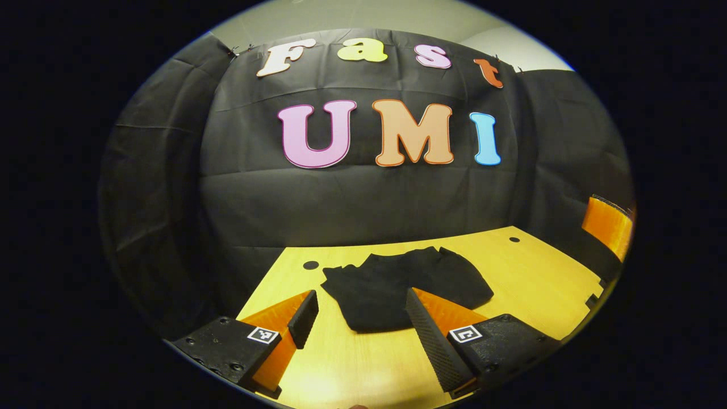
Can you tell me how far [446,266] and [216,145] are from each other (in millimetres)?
1053

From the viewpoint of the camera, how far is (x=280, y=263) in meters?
0.538

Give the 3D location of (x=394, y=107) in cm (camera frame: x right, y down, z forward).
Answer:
(11.7, -43.1, 58.9)

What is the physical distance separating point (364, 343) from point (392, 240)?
0.507 meters

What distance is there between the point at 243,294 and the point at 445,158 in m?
1.221

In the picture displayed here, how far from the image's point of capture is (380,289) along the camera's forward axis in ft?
1.305

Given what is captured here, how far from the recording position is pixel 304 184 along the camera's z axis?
0.637 m

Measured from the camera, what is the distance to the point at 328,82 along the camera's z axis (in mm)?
562

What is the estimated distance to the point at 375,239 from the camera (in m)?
0.713

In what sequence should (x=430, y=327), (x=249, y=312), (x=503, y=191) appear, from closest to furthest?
(x=430, y=327)
(x=249, y=312)
(x=503, y=191)

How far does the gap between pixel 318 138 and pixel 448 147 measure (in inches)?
20.30

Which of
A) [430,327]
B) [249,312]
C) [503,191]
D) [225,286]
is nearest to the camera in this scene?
[430,327]

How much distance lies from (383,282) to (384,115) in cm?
63.7

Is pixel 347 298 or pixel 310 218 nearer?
pixel 347 298

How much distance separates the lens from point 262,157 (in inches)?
23.90

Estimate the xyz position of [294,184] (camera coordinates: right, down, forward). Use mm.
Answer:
(-259, -92, 633)

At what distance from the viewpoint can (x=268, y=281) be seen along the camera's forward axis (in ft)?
1.401

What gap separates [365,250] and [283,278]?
31.2cm

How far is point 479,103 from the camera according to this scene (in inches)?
22.73

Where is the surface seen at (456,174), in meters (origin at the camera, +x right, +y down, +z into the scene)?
(0.380, -0.149, 0.660)

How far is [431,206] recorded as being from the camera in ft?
2.273

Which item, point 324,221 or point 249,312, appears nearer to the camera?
point 249,312

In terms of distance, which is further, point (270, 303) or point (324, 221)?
point (324, 221)
